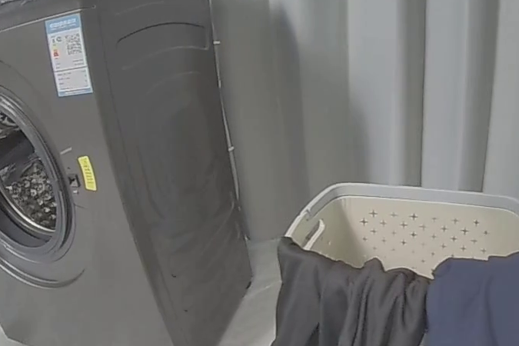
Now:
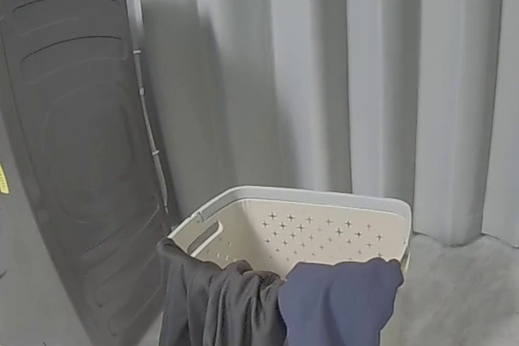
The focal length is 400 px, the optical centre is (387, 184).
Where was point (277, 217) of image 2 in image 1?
[379, 215]
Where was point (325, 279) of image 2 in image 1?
[484, 274]
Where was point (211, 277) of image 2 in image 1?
[348, 276]
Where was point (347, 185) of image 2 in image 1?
[417, 183]
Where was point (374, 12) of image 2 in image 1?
[458, 12]
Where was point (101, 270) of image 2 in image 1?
[186, 273]
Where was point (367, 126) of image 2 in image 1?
[443, 124]
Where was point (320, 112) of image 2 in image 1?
[399, 110]
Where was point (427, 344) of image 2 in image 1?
hidden
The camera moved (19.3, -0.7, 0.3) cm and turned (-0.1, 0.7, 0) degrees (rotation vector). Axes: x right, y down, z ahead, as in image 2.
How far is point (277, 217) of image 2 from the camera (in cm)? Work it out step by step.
Match in image 1: (379, 215)
Lens distortion: small
Without the rotation = (379, 215) rotated by (0.1, -0.7, 0) degrees = (374, 214)
Shift in x = 374 - 277 = 97 px
Pixels from centre = 374 - 387 = -13 px
Depth = (focal length · move right - pixels from centre · move ahead) / shift = (400 · 19.3 - (-13) · 0.3) / 97 = (7720 - (-3.9)) / 97 = 7723.9 / 97 = 79.6 cm
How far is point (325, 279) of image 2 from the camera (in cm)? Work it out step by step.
Match in image 1: (484, 274)
Lens distortion: small
Without the rotation = (484, 274) rotated by (0.1, -0.7, 0) degrees = (479, 273)
Shift in x = 479 - 325 = 154 px
Pixels from centre = 479 - 387 = 92 px
Depth = (focal length · move right - pixels from centre · move ahead) / shift = (400 · 19.3 - 92 · 0.3) / 154 = (7720 - 27.6) / 154 = 7692.4 / 154 = 50.0 cm
